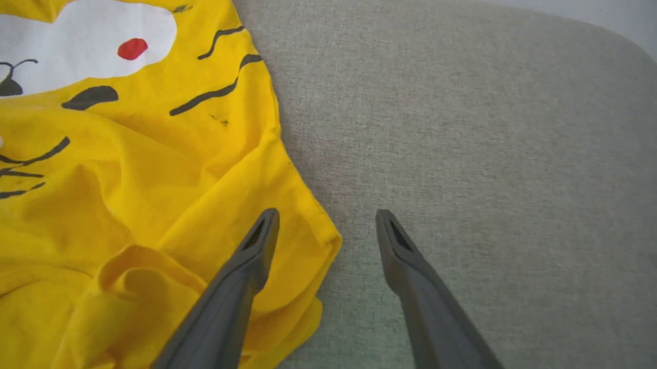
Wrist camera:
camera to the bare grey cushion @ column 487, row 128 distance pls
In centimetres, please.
16.9
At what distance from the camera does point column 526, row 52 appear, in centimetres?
20.9
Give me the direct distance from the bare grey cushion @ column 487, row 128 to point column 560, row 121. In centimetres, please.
6.3
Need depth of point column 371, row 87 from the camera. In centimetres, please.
17.5
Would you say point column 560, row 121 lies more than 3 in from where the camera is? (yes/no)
Yes.
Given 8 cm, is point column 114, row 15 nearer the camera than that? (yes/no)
No.
